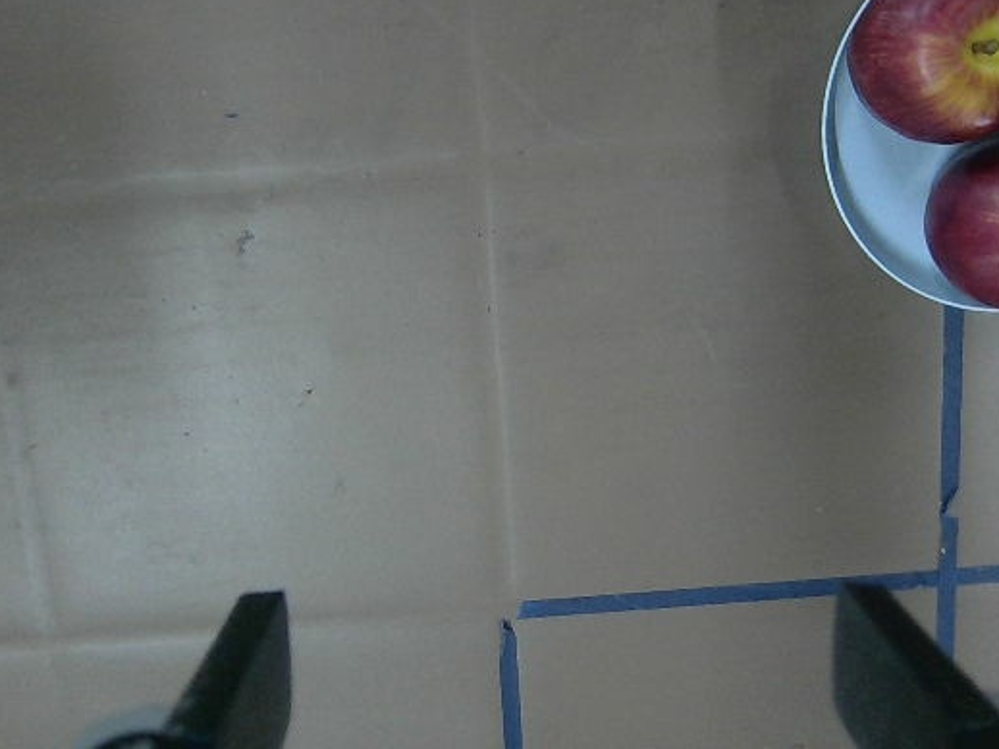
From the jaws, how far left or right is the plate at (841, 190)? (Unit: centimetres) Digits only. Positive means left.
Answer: -15.5
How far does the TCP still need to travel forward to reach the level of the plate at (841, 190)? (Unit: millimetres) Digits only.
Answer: 274
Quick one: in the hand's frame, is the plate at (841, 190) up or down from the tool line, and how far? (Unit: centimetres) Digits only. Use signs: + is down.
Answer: -7.9
